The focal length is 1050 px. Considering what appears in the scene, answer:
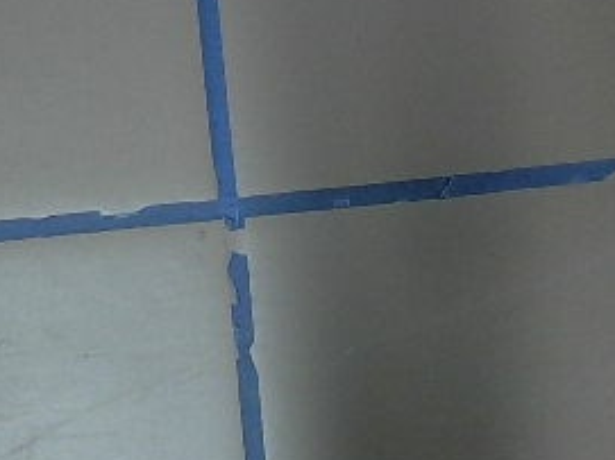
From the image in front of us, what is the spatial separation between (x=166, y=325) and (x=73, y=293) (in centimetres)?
4.8

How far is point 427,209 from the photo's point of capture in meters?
0.513

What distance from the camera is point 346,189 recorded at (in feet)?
1.677

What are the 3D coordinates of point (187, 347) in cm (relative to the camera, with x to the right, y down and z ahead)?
(-5.9, 5.8, 51.0)

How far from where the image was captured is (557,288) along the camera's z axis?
518 mm

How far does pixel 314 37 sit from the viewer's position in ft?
1.665

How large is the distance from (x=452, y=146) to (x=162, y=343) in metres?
0.169

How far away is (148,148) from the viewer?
19.91 inches

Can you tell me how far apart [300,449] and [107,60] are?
0.694 feet

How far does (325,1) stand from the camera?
507mm

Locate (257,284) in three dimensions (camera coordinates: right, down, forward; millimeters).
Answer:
(-24, 27, 511)

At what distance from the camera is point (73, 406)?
50.9 cm

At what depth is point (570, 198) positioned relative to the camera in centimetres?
51.7

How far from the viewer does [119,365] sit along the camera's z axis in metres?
0.509

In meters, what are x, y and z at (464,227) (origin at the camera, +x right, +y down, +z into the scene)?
(0.075, -0.001, 0.515)

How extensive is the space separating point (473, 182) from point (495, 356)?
0.085 meters

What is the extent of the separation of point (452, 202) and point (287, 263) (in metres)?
0.084

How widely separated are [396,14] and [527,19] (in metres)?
0.061
